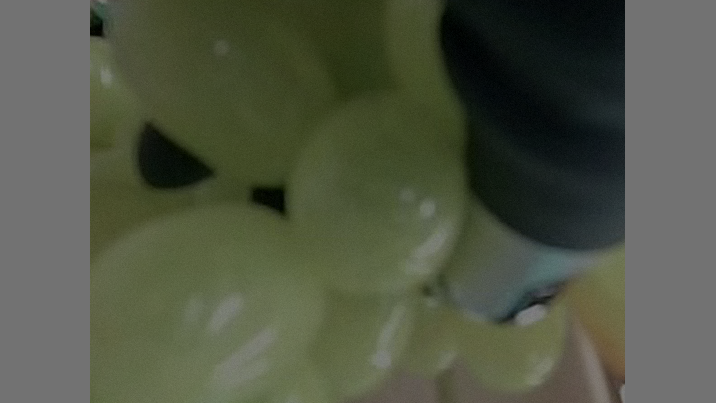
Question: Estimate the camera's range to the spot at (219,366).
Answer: 6.4 cm

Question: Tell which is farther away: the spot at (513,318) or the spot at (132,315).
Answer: The spot at (513,318)

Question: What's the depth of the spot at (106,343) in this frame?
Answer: 6.3 cm

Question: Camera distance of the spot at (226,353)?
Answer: 6.4 cm

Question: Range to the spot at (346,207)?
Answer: 7.0 cm

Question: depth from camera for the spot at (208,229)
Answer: 6.9 cm

